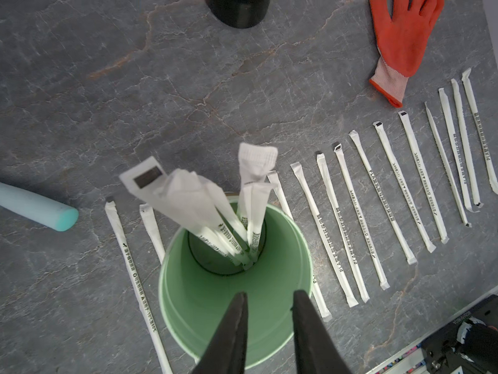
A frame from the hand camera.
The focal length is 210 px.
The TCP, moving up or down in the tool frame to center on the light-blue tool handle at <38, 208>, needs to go 3 centimeters down.
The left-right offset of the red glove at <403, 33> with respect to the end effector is 23 centimeters right.
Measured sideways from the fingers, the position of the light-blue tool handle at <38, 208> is 24 centimeters left.
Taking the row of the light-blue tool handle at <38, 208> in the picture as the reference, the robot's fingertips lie below it.
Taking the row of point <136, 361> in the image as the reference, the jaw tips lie above it.
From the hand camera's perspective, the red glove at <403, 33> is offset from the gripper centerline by 14 centimeters up.
